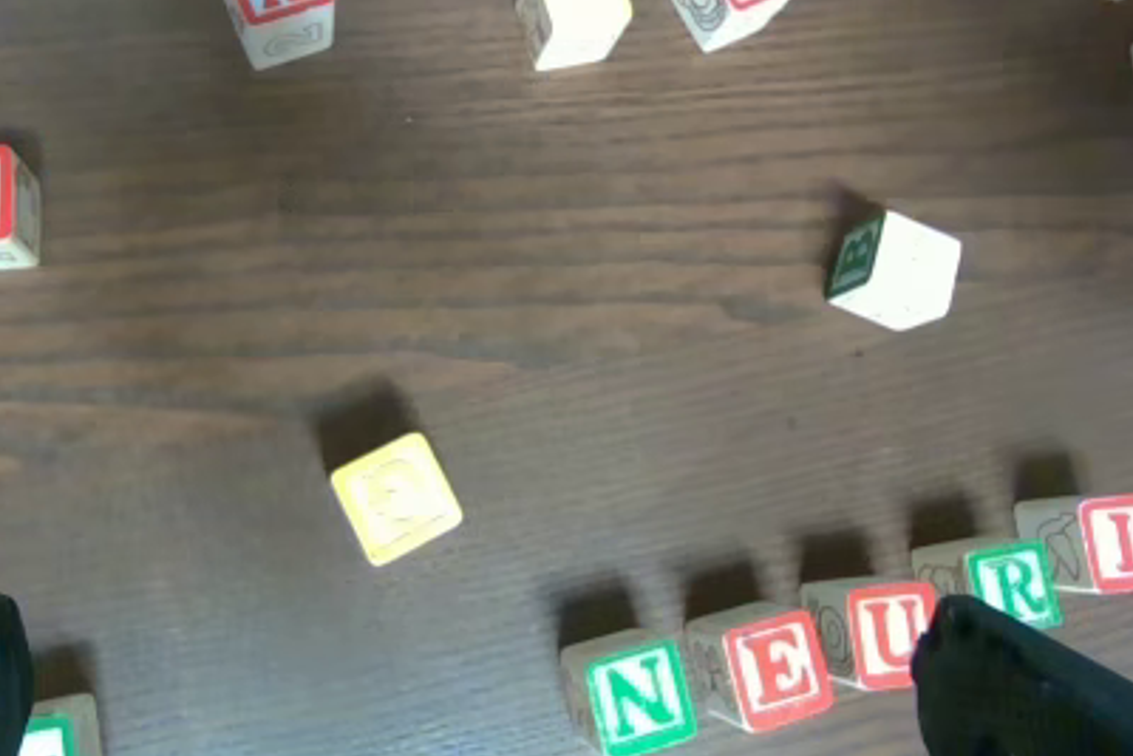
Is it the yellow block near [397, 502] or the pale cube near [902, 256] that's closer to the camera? yellow block
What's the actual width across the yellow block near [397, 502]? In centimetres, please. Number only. 3.0
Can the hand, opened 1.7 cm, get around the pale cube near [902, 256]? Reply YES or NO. NO
